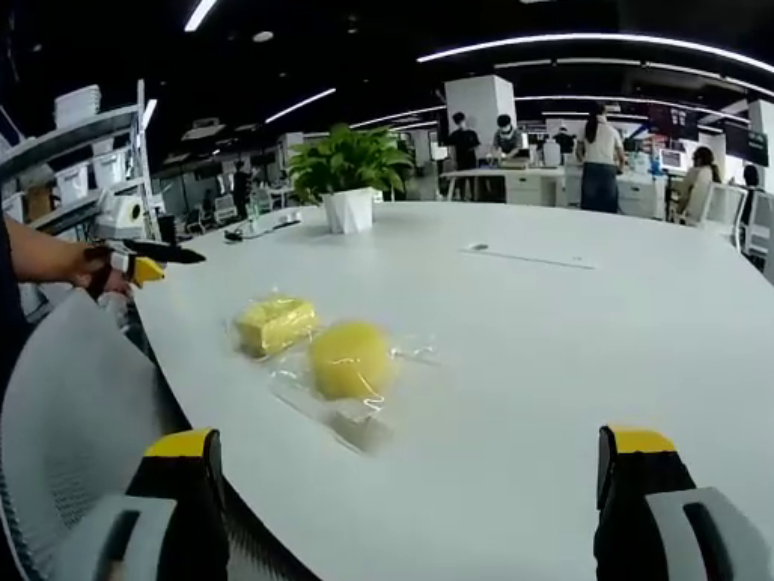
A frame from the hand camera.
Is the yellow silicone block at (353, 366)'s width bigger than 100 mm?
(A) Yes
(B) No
(B) No

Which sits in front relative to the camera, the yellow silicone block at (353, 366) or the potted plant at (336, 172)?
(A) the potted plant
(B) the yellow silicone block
(B) the yellow silicone block

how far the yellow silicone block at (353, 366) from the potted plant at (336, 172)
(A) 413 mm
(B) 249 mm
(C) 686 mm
(C) 686 mm

